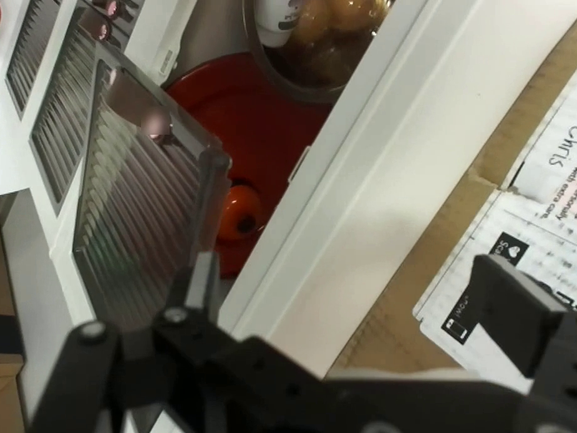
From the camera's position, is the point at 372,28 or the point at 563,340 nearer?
the point at 563,340

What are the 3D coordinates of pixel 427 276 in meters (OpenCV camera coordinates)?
(0.072, 0.032, 0.246)

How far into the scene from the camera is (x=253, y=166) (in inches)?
19.64

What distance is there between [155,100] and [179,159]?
0.04 metres

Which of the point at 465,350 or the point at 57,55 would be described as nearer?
the point at 465,350

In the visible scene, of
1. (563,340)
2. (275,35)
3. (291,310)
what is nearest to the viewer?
(563,340)

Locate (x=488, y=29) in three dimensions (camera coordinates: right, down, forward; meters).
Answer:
(0.078, -0.073, 0.186)

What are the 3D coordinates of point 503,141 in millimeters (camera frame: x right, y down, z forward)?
(105, -37, 235)

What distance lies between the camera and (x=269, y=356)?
9.3cm

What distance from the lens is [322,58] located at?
1.485 feet

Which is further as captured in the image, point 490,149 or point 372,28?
point 372,28

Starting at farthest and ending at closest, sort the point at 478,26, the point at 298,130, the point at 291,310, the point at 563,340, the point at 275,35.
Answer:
the point at 298,130 → the point at 275,35 → the point at 291,310 → the point at 478,26 → the point at 563,340

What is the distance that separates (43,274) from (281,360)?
4.492 feet

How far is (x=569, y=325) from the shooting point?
0.392 ft

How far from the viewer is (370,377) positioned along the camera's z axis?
25.5cm

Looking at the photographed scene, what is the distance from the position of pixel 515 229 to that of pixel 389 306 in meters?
0.07

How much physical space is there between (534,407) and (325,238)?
0.420 feet

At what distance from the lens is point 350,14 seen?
43.1cm

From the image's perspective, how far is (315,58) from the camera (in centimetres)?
44.6

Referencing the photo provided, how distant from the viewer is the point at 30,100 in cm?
61.9

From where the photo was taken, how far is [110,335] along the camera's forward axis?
103mm

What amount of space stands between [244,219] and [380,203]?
11.54 inches

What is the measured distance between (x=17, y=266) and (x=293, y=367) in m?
1.59
